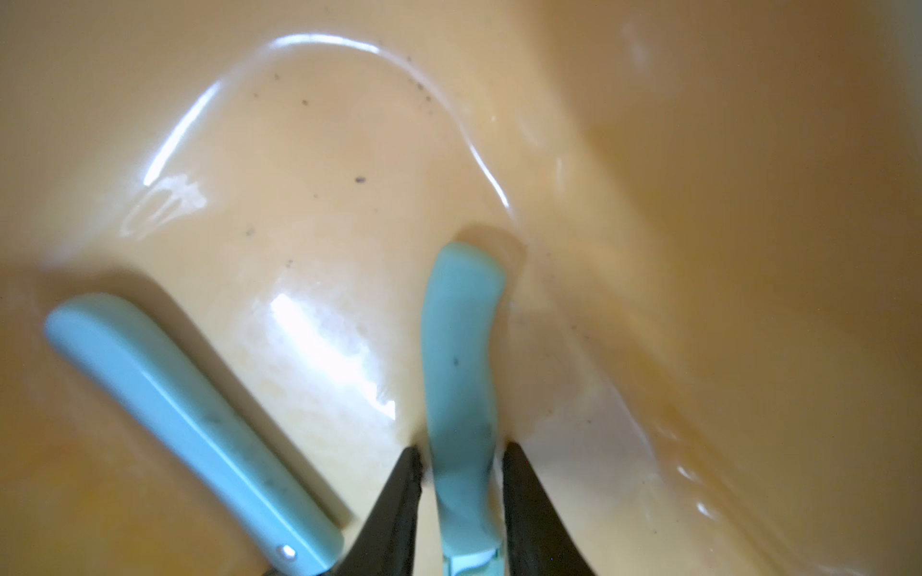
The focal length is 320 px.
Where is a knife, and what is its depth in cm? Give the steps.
Position in the image: (459, 349)
Edges: (426, 408), (497, 409)
Size in pixels = √((497 - 426)² + (409 - 408)²) = 71 px
Real size ≈ 1.9 cm
Depth = focal length × real size / size in pixels = 320 × 1.9 / 71 = 8.6 cm
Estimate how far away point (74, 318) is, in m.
0.078
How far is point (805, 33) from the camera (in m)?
0.070
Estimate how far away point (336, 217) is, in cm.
8.1
